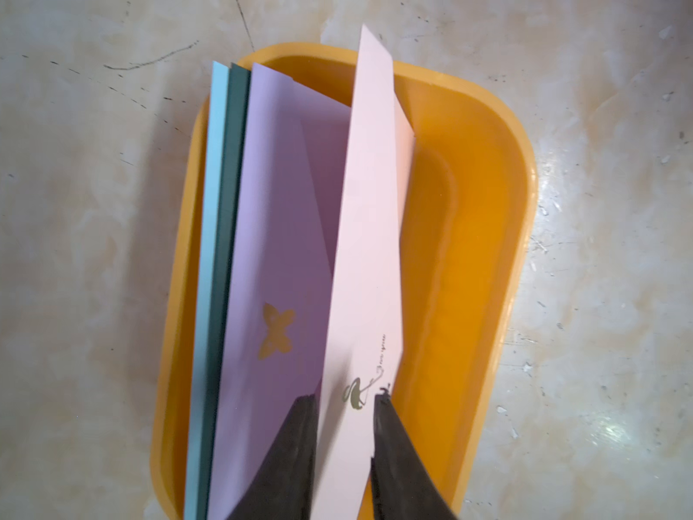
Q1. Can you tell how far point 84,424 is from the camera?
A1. It's roughly 21.1 cm from the lens.

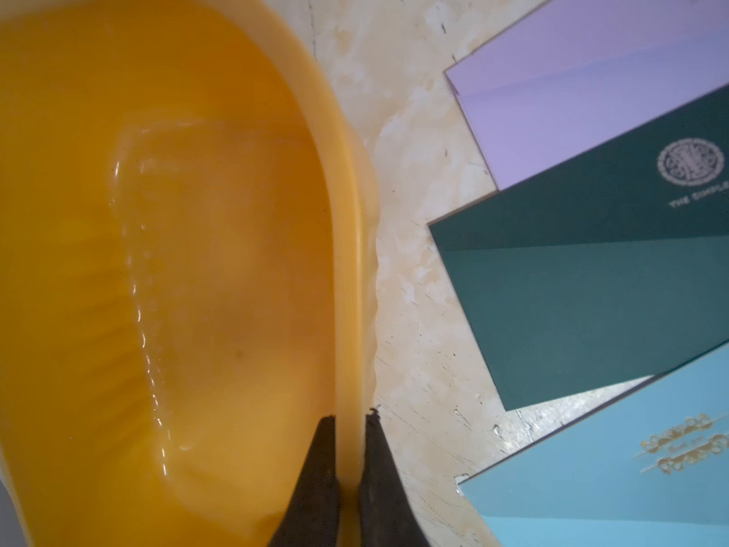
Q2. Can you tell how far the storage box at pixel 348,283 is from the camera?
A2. It's roughly 5.8 cm from the lens.

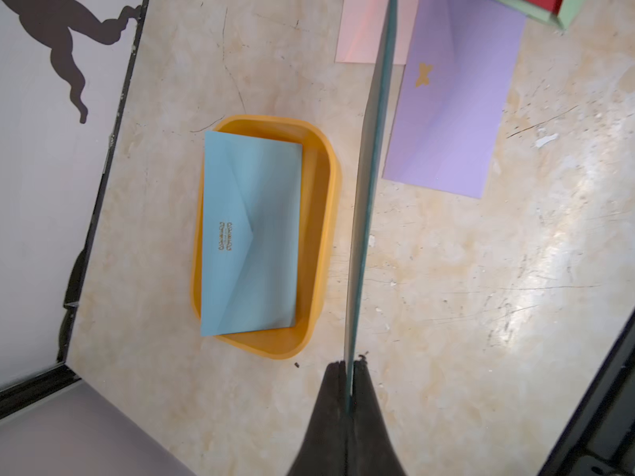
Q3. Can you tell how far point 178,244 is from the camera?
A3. It's roughly 43.1 cm from the lens.

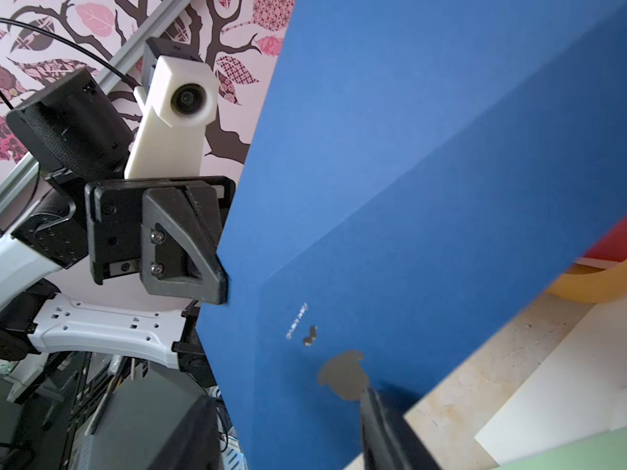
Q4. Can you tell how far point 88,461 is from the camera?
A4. It's roughly 69.4 cm from the lens.

